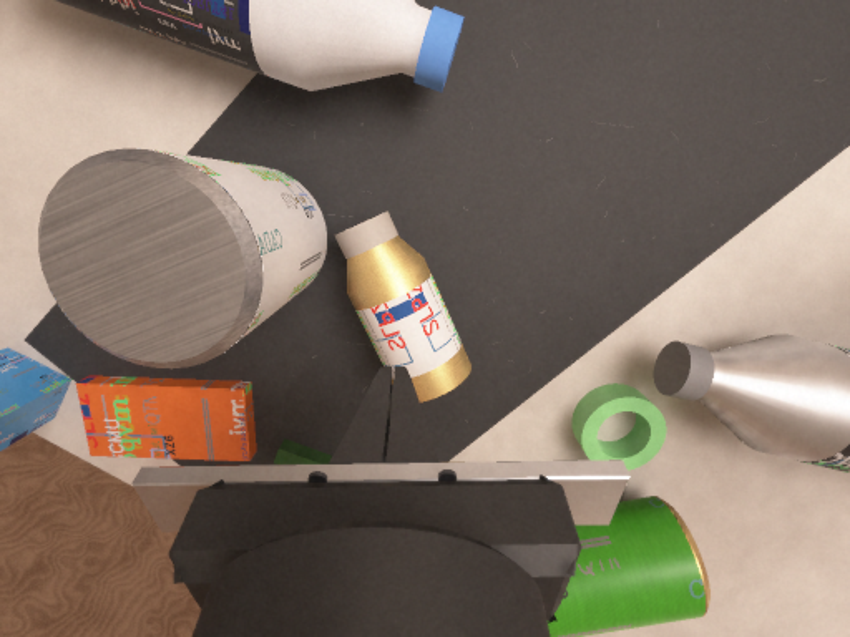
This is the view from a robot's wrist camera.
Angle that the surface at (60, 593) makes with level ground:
90°
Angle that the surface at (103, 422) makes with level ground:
0°
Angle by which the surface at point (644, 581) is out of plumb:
61°
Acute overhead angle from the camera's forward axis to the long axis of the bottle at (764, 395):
76°
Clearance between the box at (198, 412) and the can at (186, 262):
5.4 cm
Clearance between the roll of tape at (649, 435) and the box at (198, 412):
20.3 cm
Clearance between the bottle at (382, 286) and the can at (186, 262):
0.8 cm
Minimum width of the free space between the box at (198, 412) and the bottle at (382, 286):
8.7 cm
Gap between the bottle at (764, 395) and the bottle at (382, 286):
10.3 cm
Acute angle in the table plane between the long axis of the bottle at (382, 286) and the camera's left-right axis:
66°
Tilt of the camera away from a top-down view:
16°
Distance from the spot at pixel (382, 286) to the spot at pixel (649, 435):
18.5 cm
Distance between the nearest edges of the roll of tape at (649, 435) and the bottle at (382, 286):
7.9 cm
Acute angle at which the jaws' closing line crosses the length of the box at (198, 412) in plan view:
3°
